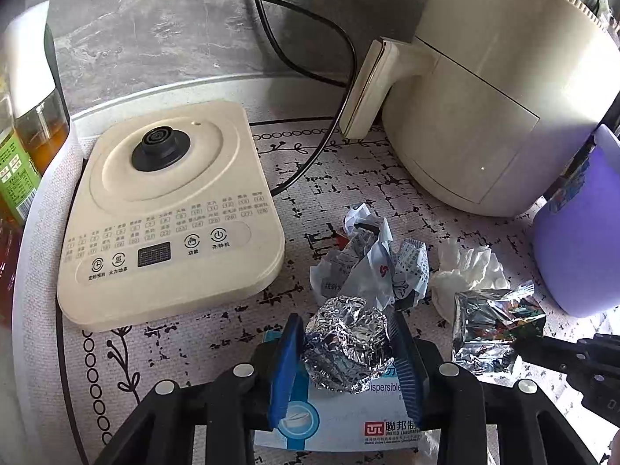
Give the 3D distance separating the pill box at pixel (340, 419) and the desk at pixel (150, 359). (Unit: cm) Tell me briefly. About 12.0 cm.
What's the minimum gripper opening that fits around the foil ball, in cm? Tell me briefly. Something like 3.7 cm.
